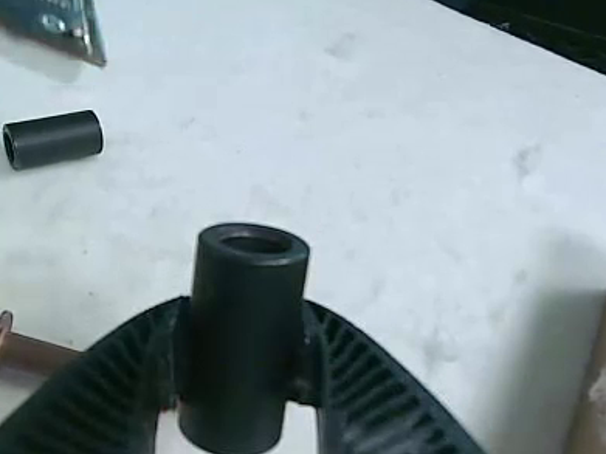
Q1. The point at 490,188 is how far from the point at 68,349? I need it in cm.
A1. 19.9 centimetres

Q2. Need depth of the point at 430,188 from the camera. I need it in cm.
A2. 31.1 centimetres

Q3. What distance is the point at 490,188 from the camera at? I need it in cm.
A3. 32.1 centimetres

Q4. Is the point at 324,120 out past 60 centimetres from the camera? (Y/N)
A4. N

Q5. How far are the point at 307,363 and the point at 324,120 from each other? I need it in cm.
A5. 21.5 centimetres

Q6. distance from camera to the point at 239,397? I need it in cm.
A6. 12.5 centimetres

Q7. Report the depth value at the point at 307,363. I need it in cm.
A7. 12.4 centimetres

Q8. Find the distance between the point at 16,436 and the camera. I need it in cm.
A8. 9.1 centimetres

